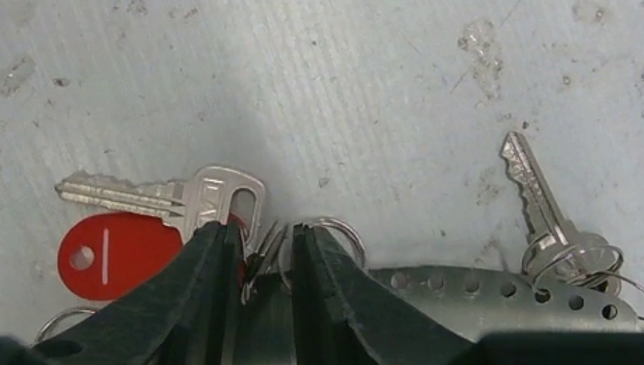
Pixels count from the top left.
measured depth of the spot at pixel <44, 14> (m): 0.15
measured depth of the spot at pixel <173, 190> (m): 0.16
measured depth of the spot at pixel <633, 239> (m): 0.18
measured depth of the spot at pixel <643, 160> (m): 0.18
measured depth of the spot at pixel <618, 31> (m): 0.17
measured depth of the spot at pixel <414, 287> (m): 0.17
